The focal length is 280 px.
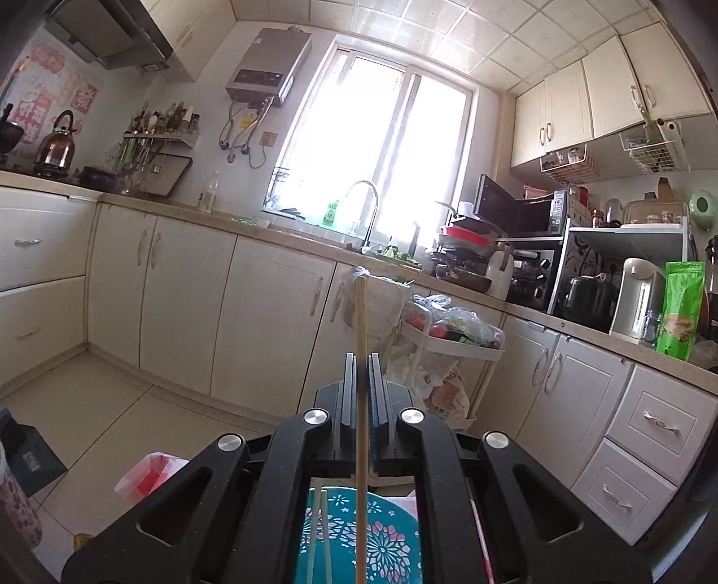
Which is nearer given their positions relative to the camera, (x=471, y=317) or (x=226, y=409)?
(x=471, y=317)

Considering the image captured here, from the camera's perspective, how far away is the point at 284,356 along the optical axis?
39.24 inches

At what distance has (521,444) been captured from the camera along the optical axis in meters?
0.75

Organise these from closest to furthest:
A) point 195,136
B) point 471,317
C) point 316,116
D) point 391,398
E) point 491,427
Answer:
point 391,398, point 471,317, point 491,427, point 195,136, point 316,116

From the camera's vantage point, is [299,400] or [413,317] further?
[299,400]

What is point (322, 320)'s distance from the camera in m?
0.99

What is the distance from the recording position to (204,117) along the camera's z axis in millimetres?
1252

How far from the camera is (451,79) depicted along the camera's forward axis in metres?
1.53

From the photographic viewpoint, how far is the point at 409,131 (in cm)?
157.6

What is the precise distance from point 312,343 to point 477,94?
2.02 meters

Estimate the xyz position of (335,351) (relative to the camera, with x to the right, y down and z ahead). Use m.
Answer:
(-0.079, 0.224, 1.014)

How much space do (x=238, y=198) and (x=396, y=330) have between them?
3.692 ft

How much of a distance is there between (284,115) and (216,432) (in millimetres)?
1672

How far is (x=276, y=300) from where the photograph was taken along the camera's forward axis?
0.96 m

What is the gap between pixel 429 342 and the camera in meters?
0.76

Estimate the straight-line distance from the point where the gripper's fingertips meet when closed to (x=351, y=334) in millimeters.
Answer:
888

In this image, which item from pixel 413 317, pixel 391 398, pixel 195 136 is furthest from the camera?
pixel 195 136

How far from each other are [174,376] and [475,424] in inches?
51.78

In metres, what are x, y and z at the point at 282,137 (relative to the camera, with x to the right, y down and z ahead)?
(-0.432, -0.896, 1.383)

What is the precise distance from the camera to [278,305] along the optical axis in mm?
969

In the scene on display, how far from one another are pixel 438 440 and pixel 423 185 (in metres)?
1.75

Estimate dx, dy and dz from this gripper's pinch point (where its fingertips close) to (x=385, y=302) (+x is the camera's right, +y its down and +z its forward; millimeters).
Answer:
(90, -1, 732)

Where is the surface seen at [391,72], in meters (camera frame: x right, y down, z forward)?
(0.253, -1.585, 1.518)

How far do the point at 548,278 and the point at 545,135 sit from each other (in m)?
0.88

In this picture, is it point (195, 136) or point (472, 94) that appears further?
point (472, 94)

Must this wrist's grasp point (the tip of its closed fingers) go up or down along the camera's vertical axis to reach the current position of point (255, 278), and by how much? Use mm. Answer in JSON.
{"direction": "up", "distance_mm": 82}

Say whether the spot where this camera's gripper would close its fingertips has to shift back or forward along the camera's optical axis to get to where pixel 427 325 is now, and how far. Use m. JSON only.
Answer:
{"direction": "forward", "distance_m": 0.638}
